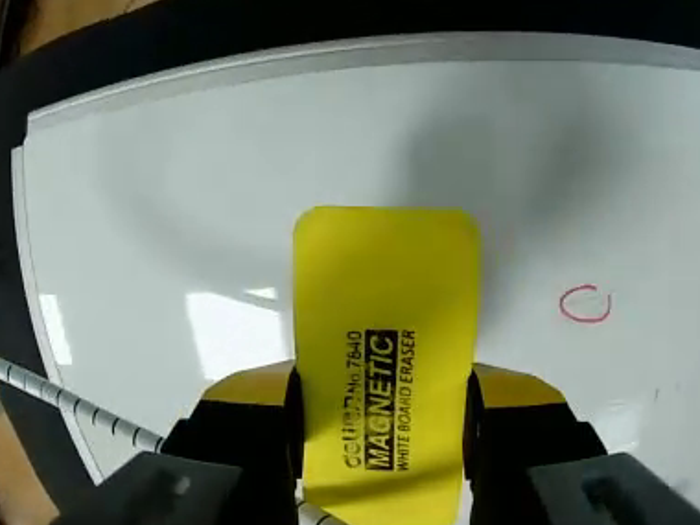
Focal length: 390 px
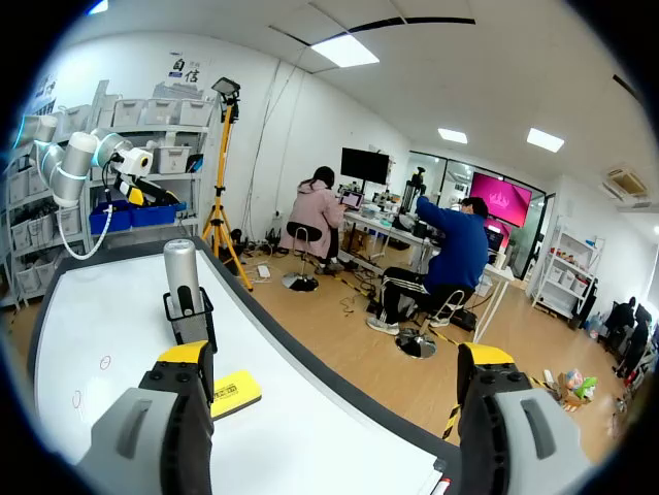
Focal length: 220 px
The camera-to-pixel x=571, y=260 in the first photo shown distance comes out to 0.192 m.
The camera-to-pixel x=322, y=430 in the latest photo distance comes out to 0.222 m.
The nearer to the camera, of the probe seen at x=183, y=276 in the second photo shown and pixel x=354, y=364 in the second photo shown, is the probe seen at x=183, y=276 in the second photo shown.
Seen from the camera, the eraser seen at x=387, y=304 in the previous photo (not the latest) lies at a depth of 0.092 m.
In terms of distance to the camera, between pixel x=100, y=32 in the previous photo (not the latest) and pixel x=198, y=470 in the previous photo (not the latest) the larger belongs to pixel x=100, y=32 in the previous photo (not the latest).
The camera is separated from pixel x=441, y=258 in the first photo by 0.091 m.
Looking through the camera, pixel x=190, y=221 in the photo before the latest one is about 0.202 m away.
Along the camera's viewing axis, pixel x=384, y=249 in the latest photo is 3.559 m out.
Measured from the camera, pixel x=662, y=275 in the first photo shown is 0.189 m away.
